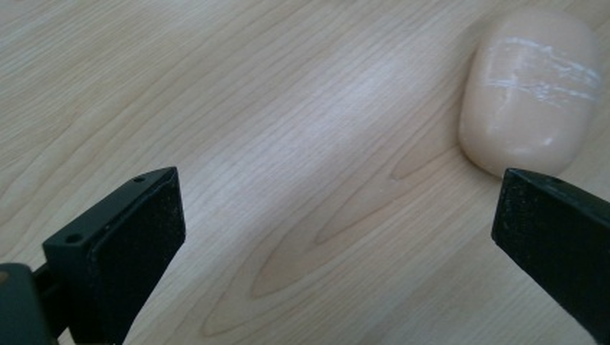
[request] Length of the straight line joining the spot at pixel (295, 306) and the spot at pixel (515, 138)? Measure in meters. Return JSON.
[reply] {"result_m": 0.127}
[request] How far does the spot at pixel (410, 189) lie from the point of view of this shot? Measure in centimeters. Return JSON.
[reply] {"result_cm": 15.8}
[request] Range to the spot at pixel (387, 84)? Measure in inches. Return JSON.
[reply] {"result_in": 6.7}
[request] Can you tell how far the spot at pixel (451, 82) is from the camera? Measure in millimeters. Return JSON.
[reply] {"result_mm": 170}
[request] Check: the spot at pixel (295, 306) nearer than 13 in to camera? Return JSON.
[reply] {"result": true}
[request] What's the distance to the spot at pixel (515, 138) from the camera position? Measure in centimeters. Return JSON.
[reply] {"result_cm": 13.7}
